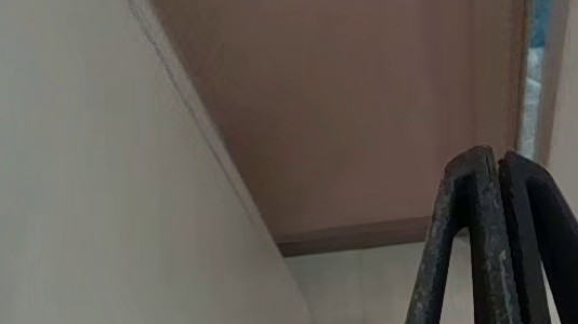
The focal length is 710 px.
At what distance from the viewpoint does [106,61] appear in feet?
1.741

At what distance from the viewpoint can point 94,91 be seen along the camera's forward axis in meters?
0.499

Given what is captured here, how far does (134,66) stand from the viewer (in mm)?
578

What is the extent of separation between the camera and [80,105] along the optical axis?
1.555 ft

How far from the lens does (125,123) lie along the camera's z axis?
0.539 metres

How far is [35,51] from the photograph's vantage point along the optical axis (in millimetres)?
436

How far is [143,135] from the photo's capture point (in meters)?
0.564
